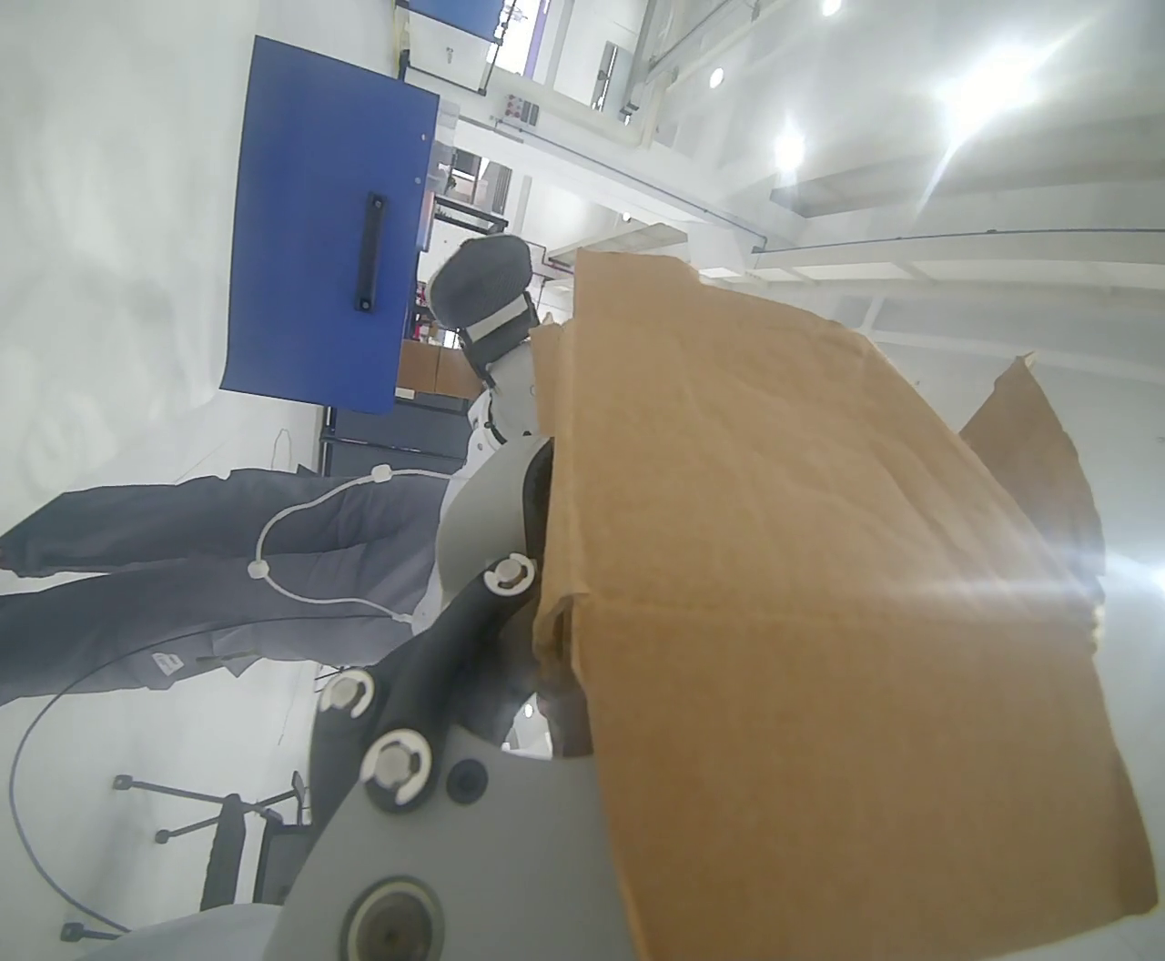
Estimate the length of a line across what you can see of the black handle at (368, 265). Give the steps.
Actual size: about 13.9 cm
Opposite edges: (363, 311), (377, 194)
Apparent size = sqrt((377 - 363)^2 + (311 - 194)^2) = 118 px
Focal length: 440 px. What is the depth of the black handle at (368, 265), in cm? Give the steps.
Distance from the camera = focal length * actual size / apparent size = 440 * 13.9 / 118 = 51.8 cm
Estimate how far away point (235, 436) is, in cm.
230.5
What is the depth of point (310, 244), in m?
0.50
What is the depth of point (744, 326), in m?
0.11
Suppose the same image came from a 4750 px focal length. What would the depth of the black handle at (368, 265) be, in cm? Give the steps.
Distance from the camera = focal length * actual size / apparent size = 4750 * 13.9 / 118 = 559.5 cm
